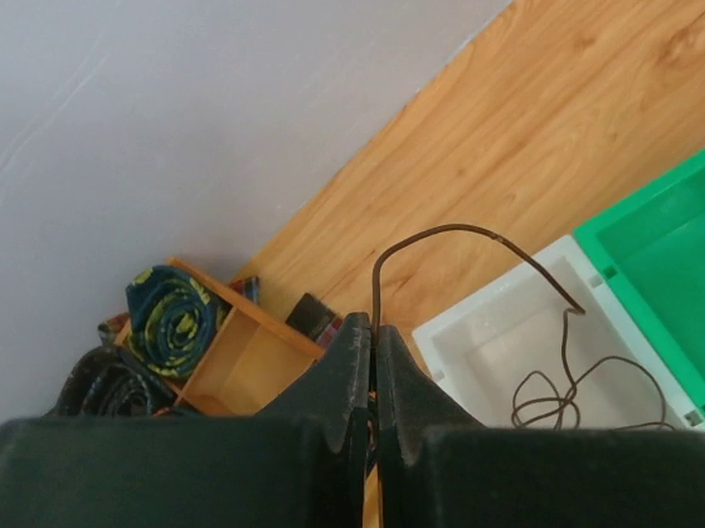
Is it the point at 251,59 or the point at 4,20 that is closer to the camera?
the point at 4,20

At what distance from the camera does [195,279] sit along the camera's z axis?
46.1 cm

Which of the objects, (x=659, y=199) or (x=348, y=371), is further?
(x=659, y=199)

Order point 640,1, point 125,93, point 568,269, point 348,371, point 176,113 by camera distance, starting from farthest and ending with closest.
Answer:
1. point 640,1
2. point 176,113
3. point 125,93
4. point 568,269
5. point 348,371

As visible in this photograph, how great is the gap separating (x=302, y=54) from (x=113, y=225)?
0.203 metres

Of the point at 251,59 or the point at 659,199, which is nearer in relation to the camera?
the point at 659,199

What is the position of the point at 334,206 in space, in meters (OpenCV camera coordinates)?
(-0.017, -0.055, 0.524)

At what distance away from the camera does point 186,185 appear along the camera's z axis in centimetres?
45.2

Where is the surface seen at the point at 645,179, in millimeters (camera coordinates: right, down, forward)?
(218, -63, 392)

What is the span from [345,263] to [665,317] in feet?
0.863

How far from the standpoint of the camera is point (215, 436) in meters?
0.034

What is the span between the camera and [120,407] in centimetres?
46.2

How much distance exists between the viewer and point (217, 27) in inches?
14.75

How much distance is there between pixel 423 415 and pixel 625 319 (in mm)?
262

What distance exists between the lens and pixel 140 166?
41.9 centimetres

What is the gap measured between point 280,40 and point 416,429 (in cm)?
38.5

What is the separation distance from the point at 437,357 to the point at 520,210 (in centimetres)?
15.3

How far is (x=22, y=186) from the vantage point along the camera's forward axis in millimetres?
382

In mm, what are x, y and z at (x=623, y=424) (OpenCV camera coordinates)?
(181, 107, 352)

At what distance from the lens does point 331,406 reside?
3.41 inches

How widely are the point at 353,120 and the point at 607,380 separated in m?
0.305

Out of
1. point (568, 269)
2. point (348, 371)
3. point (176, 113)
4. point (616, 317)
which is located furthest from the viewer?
point (176, 113)

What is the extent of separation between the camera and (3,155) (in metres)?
0.361
